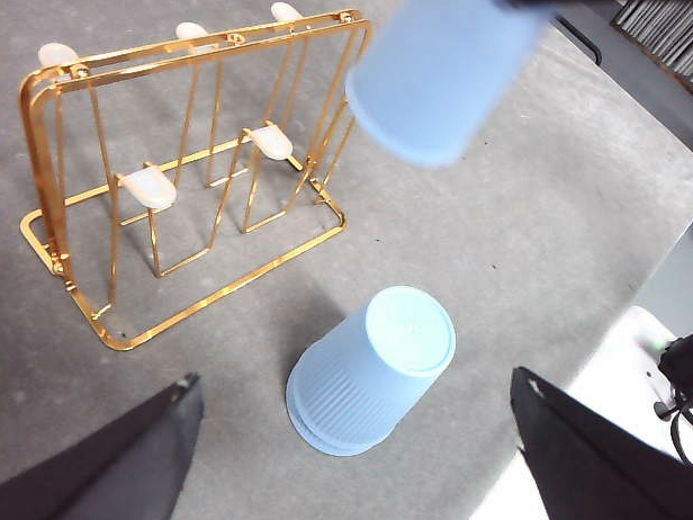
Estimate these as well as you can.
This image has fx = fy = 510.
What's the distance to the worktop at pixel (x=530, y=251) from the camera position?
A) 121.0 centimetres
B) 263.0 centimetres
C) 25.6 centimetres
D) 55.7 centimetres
D

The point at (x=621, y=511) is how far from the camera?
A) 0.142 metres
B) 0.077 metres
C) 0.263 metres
B

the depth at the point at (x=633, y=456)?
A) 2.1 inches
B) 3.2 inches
B

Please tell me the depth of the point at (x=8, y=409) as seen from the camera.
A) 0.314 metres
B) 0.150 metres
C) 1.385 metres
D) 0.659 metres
A

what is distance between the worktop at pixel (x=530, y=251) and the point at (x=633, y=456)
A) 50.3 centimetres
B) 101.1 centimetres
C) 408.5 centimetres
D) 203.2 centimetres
A

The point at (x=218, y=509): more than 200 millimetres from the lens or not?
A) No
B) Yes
B

